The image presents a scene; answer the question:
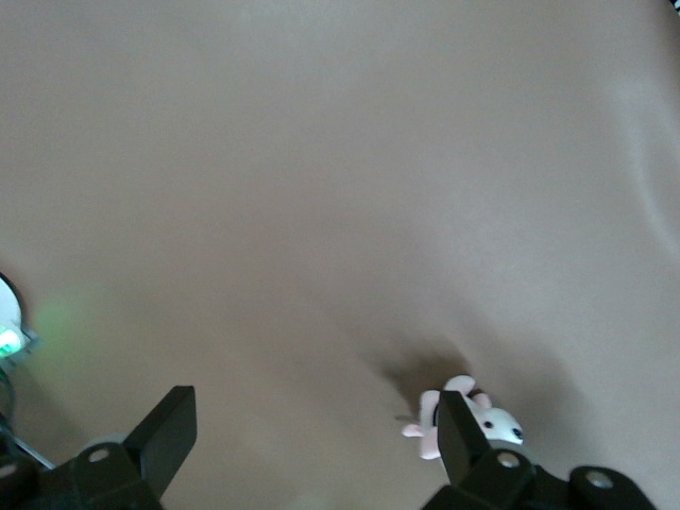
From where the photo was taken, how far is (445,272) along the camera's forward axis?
0.58m

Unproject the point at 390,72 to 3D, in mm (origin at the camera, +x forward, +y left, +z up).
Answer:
(491, -57, 224)

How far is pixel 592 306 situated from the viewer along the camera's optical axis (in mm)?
596

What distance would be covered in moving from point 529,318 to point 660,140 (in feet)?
0.92

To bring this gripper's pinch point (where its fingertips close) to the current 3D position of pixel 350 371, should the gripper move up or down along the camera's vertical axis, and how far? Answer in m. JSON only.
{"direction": "down", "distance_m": 0.113}

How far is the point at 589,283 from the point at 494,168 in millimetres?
224

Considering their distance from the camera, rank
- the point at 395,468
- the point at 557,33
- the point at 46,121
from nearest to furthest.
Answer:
the point at 557,33
the point at 46,121
the point at 395,468

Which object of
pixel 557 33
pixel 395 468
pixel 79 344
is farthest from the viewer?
pixel 395 468

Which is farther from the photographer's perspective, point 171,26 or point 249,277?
point 249,277

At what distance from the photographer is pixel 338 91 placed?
49.9cm

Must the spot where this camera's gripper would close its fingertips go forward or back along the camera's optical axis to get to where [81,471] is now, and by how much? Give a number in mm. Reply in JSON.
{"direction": "back", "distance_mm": 62}

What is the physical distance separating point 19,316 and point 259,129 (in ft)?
1.55

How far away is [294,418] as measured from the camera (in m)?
0.68

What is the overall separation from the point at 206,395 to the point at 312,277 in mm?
277

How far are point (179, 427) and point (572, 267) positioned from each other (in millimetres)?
579

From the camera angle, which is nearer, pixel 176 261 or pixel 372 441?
pixel 176 261

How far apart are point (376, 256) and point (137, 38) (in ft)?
1.31

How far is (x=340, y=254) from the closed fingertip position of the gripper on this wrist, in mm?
417

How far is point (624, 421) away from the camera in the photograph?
0.67m

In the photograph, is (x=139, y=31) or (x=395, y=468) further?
(x=395, y=468)

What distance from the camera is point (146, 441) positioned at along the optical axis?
0.12 metres

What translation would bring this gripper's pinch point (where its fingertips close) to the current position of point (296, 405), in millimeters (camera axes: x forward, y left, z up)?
(506, 65, -175)

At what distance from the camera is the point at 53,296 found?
0.61 m

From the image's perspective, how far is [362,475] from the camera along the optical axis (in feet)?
2.37

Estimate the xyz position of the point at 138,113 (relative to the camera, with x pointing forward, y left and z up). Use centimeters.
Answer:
(51.3, 25.7, 18.4)

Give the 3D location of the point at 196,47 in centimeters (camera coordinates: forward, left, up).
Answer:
(48.5, 17.5, 25.2)

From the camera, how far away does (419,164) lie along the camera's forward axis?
0.53 m
